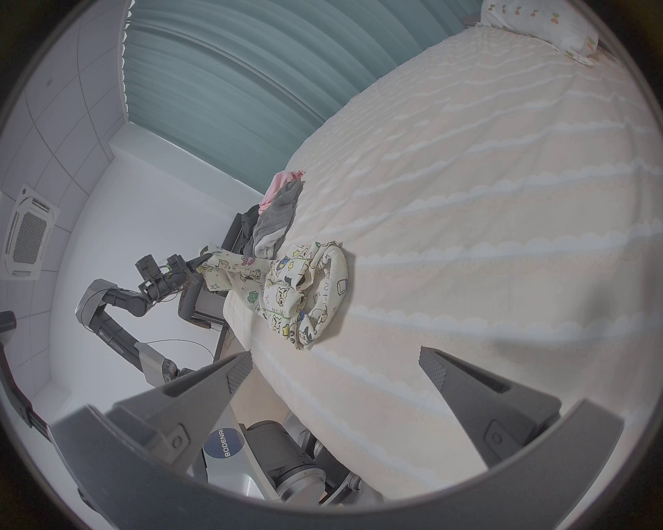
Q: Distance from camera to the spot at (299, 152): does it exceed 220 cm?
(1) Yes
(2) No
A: 2
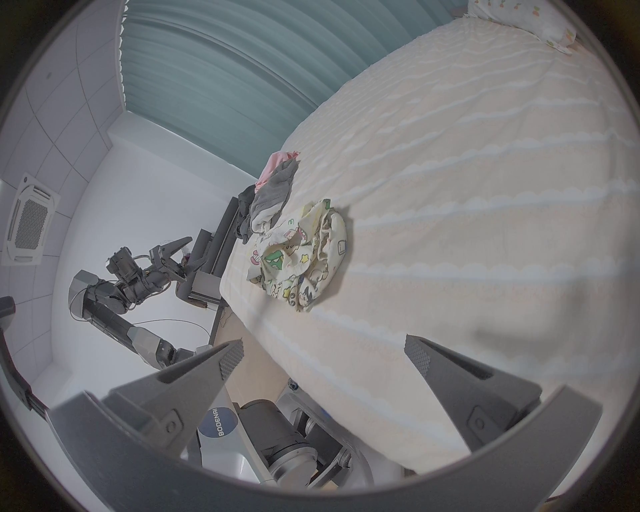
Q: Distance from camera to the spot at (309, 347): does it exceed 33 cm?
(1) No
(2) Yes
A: 1
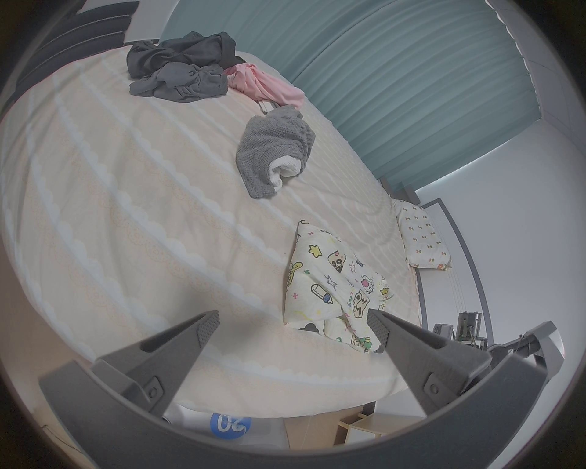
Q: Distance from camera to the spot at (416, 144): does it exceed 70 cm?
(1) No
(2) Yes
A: 2
